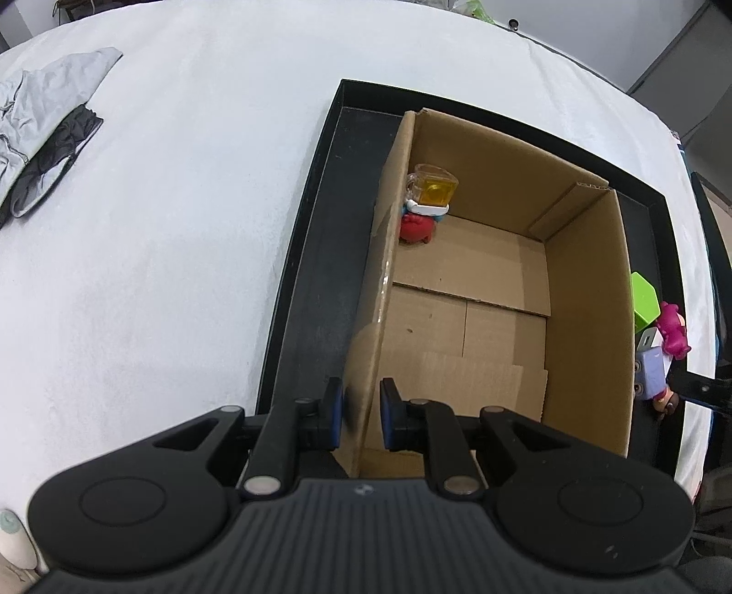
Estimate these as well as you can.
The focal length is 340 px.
<question>the spot at (535,364) further than 12 cm from cam</question>
<answer>yes</answer>
<question>the spot at (204,255) further than 20 cm from cam</question>
<answer>yes</answer>
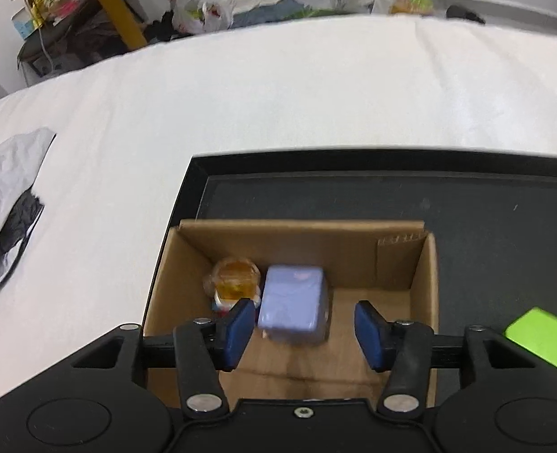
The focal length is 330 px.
<question>the spot at (335,139) further than 15 cm from cam</question>
<answer>yes</answer>
<question>the spot at (429,103) further than 20 cm from cam</question>
<answer>yes</answer>
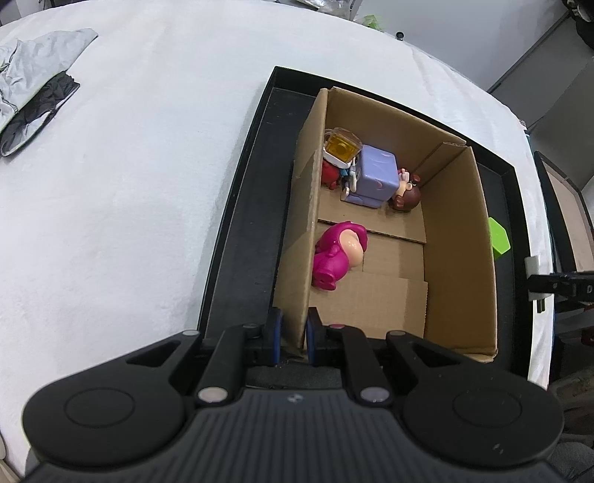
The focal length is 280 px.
<question>the spot at (490,164) further than 84 cm from cam</question>
<answer>no</answer>
<question>the spot at (371,236) further than 50 cm from cam</question>
<answer>no</answer>
